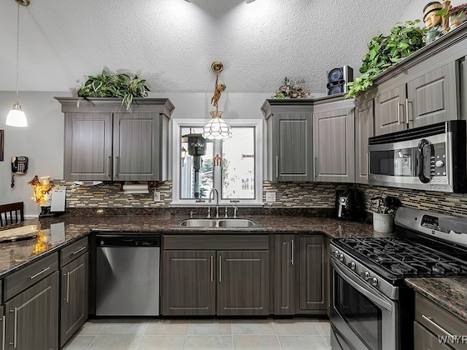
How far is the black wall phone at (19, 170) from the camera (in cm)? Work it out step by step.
Edges: (14, 156), (13, 188)
Real size across the view ≈ 37.9 cm
Size in the image = √((14 − 13)² + (188 − 156)²) = 32 px
Focal length ≈ 260 px
Depth = focal length × real size ÷ size in the image = 260 × 37.9 ÷ 32 = 307.9 cm
